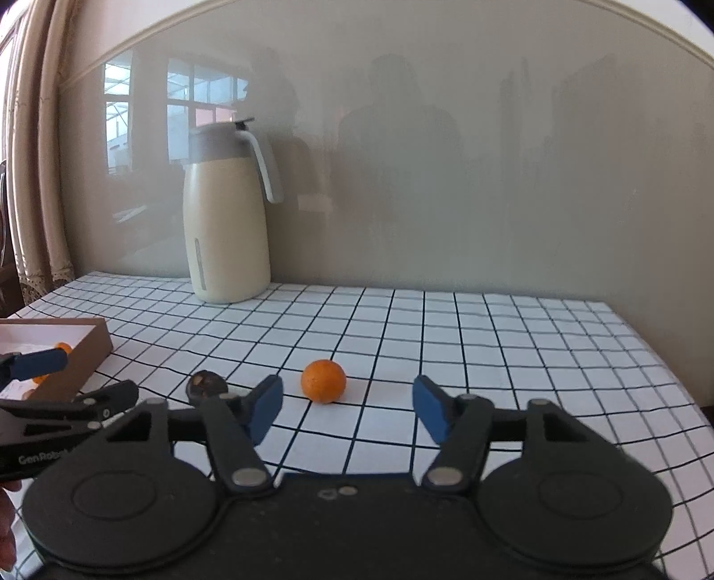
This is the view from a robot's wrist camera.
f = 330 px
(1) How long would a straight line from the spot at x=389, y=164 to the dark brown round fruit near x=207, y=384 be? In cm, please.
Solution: 38.7
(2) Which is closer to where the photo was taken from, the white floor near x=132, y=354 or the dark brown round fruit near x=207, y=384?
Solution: dark brown round fruit
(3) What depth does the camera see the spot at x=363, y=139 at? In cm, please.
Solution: 45.7
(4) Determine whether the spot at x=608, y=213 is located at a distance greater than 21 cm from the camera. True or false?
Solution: True.
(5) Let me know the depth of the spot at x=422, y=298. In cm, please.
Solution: 48.8
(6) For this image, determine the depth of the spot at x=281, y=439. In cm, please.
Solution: 24.4
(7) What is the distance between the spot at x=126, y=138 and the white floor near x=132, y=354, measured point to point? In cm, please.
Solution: 50.2
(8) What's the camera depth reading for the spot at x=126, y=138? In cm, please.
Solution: 53.1
